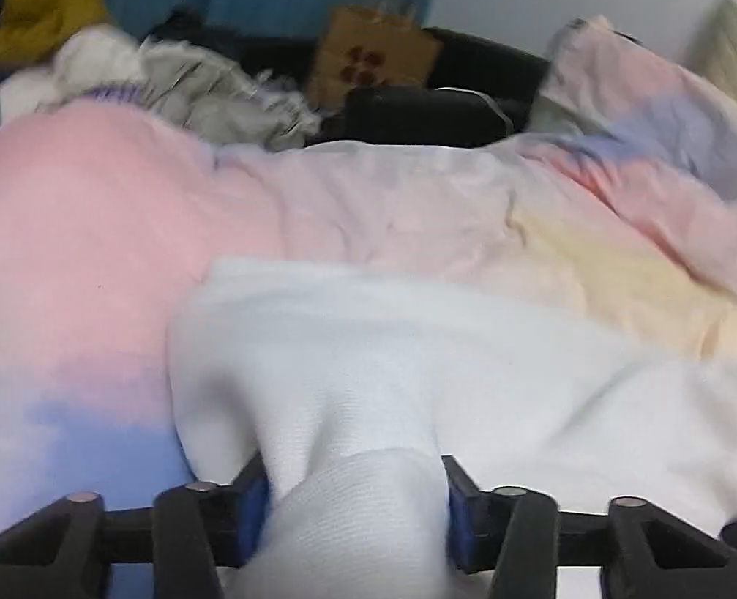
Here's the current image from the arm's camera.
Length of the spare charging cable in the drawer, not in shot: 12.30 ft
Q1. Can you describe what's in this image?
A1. A gripper holds a bunched white cloth over pink, blue and yellow pastel bedding, with a pile of clothes, a brown bag and dark items in the background.

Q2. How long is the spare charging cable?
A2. 12.30 ft

Q3. Looking at this photo, is the brown paper bag at (373, 53) or the point at (573, 94) farther from where the picture was taken?
A3. The brown paper bag at (373, 53) is further.

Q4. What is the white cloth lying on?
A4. It's lying on the multicolored pastel bedding.

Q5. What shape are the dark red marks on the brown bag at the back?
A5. Roundish blobs

